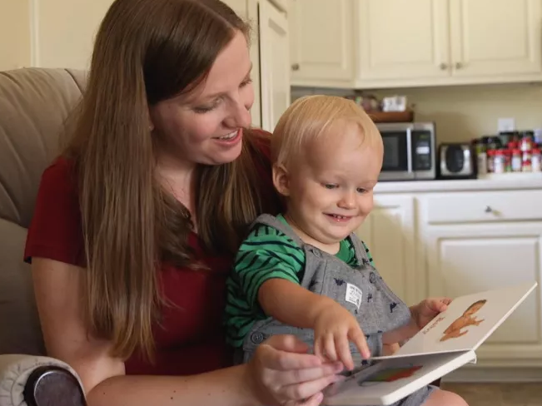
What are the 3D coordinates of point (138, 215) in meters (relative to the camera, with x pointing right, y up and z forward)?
(-0.17, -0.02, 0.92)

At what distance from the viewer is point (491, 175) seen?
349 centimetres

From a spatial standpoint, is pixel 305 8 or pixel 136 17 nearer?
pixel 136 17

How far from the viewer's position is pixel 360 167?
101cm

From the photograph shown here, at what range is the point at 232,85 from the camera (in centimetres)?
96

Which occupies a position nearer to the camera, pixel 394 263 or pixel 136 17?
pixel 136 17

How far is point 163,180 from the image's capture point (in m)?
1.07

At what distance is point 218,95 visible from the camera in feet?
3.13

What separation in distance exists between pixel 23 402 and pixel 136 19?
484 millimetres

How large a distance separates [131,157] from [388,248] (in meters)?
2.41

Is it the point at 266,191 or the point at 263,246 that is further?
the point at 266,191

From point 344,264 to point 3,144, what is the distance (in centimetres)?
57

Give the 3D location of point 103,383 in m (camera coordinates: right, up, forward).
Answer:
(-0.21, -0.23, 0.93)

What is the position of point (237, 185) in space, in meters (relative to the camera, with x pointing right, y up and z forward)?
(-0.05, 0.03, 1.11)

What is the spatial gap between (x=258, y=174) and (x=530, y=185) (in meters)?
2.25

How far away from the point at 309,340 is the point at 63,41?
66.9 inches

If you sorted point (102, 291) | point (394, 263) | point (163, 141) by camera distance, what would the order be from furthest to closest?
1. point (394, 263)
2. point (163, 141)
3. point (102, 291)

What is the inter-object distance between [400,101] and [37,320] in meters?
2.73

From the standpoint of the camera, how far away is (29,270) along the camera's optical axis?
1.12m

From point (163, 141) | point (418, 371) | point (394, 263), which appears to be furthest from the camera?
point (394, 263)

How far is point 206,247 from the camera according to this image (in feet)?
3.48

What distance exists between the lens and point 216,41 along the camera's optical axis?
3.09 ft

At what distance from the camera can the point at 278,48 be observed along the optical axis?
9.37 feet
